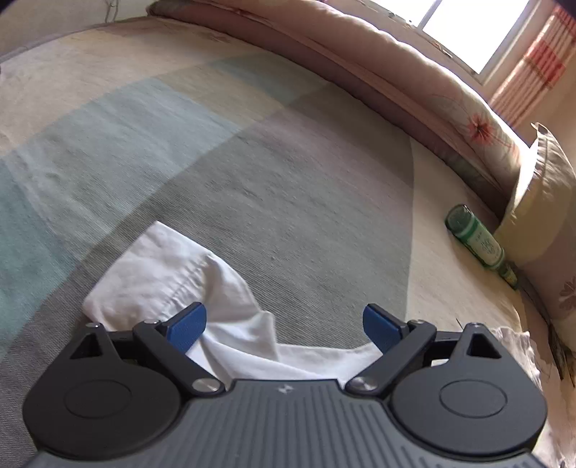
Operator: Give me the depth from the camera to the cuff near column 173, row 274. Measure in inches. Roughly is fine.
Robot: 6 in.
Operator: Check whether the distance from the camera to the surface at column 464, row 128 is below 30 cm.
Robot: No.
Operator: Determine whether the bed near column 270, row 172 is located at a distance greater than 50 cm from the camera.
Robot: No.
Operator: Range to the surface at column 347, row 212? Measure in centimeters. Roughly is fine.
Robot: 28 cm.
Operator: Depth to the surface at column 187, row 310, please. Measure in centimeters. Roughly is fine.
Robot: 13 cm.
